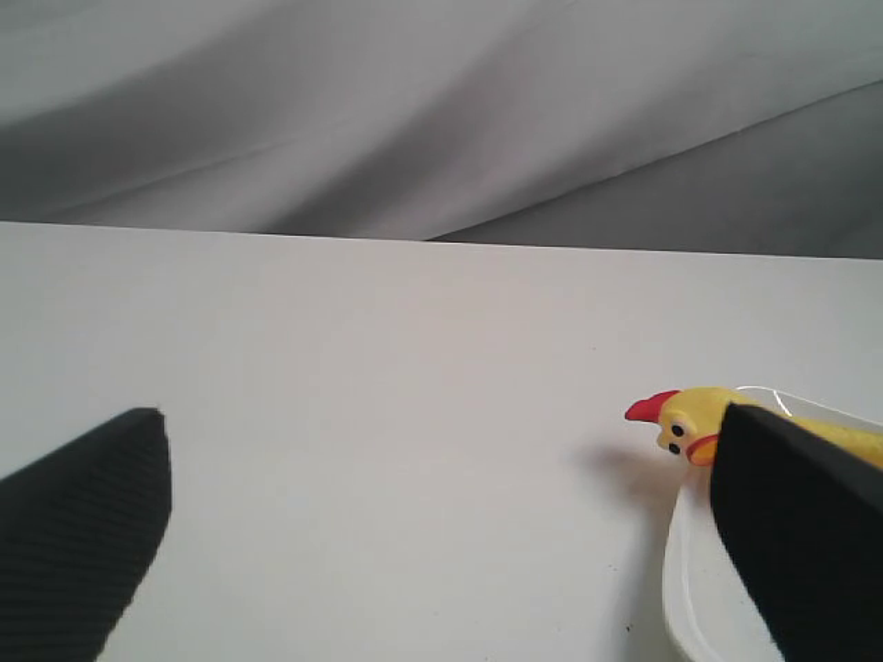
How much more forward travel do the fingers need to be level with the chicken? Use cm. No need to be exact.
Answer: 21 cm.
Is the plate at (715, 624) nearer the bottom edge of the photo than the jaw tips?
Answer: Yes.
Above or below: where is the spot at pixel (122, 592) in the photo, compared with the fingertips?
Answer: Below.
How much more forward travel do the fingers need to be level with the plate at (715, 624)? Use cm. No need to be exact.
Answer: 13 cm.
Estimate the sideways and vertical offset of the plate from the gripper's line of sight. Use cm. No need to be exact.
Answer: Right: 12 cm and down: 16 cm.
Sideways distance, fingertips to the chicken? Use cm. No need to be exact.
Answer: Right: 13 cm.
